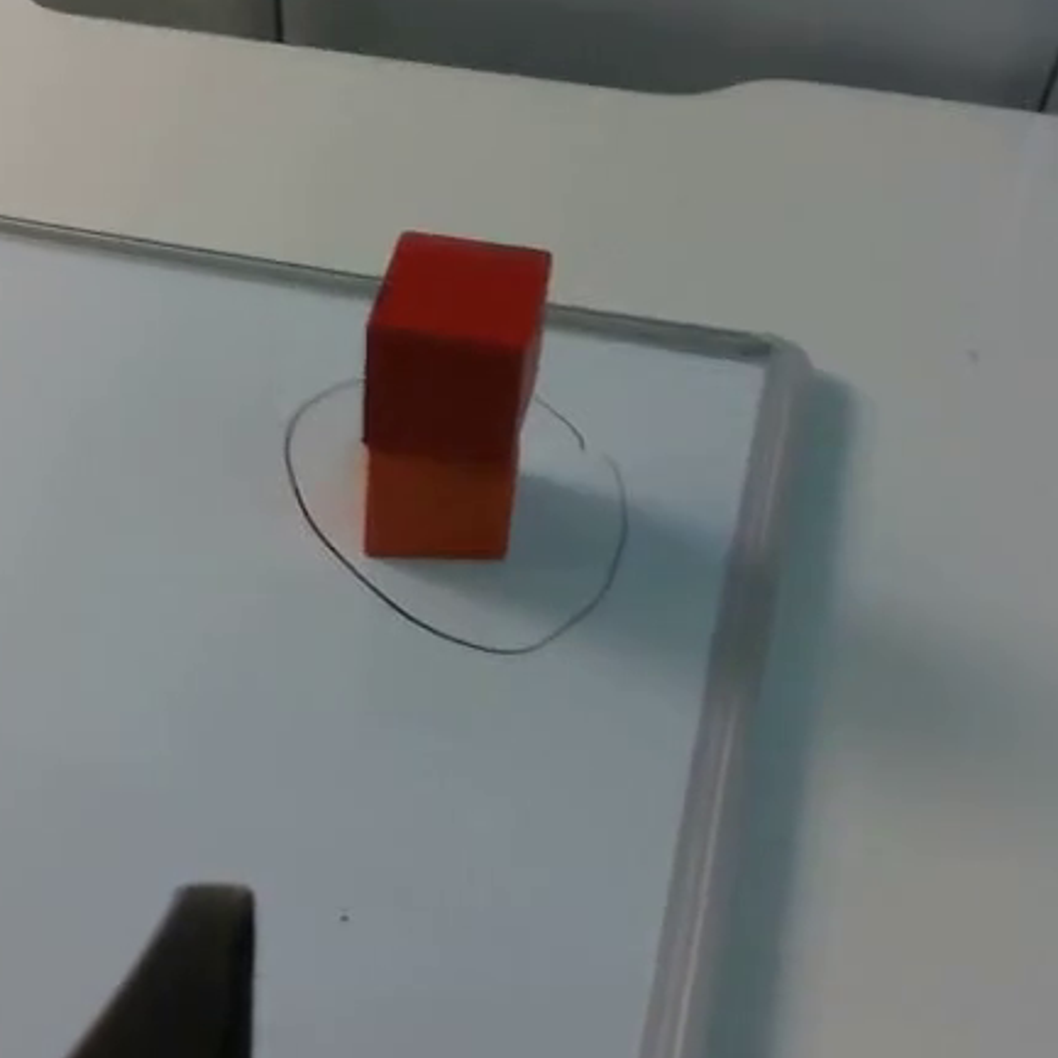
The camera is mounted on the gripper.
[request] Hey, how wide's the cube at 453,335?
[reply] 5.0 cm
